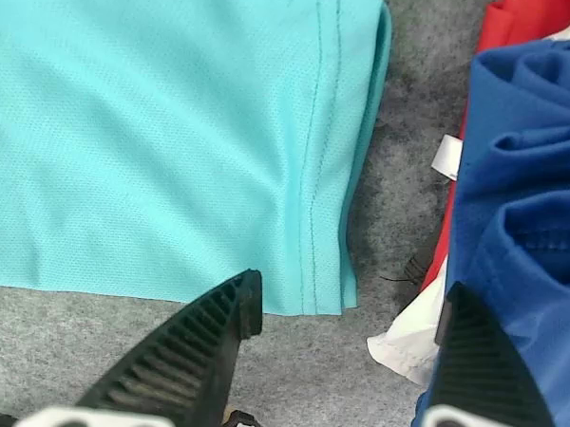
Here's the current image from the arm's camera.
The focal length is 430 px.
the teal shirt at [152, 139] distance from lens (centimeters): 18
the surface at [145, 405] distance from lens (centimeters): 8
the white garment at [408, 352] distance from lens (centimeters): 17
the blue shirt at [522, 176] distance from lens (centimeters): 11
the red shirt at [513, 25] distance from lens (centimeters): 14
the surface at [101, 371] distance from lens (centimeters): 24
